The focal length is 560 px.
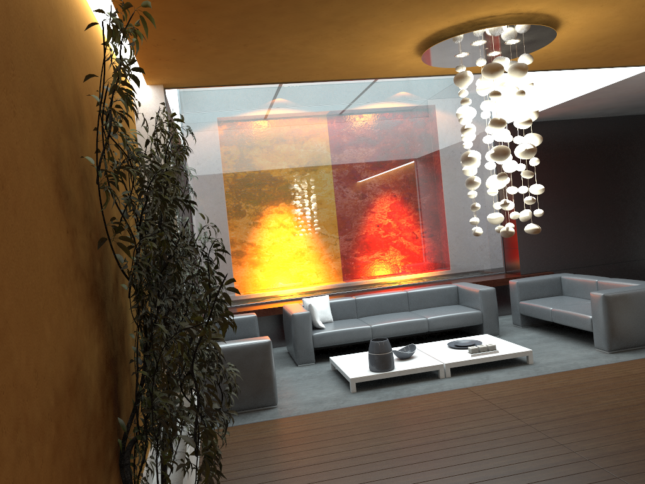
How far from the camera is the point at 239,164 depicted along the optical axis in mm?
8429

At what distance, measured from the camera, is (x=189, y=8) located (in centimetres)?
319

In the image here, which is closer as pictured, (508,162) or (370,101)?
(508,162)

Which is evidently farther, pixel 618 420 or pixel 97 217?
pixel 618 420

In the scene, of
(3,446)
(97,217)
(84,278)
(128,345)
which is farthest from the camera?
(128,345)

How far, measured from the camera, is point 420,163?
899cm

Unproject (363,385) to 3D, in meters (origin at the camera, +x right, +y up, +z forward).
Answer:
(0.43, -1.49, 5.81)

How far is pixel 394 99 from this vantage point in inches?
351

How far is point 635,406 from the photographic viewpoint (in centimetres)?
445

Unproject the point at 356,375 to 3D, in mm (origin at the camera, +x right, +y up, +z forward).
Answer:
(348, -1351, 5667)

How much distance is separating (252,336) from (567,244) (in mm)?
5325

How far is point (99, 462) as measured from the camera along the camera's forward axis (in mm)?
2174

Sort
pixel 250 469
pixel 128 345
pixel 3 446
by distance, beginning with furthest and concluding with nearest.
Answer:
1. pixel 250 469
2. pixel 128 345
3. pixel 3 446

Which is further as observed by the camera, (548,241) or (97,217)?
(548,241)

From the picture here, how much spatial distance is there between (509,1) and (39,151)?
3.02m

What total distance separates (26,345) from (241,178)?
707 centimetres

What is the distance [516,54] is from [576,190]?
5156 mm

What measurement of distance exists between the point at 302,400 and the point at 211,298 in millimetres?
2712

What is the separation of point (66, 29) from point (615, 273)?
911 cm

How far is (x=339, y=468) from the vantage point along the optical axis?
386 centimetres

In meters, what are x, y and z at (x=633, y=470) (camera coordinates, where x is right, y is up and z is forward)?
(1.91, -1.40, 3.43)

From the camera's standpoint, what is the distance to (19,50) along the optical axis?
171 cm

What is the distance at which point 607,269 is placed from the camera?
9156 millimetres
